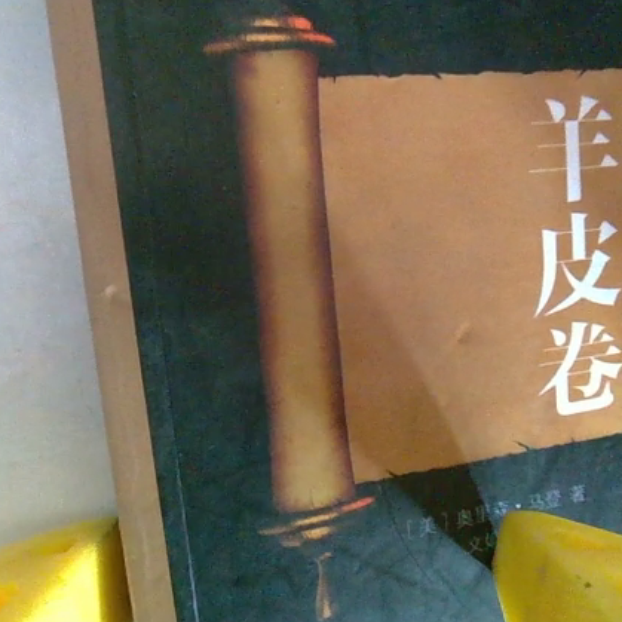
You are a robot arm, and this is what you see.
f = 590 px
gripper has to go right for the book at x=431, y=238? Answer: Yes
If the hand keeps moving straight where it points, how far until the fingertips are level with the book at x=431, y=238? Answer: 14 mm
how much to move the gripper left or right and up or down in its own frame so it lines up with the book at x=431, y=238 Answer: Right by 17 mm, up by 46 mm
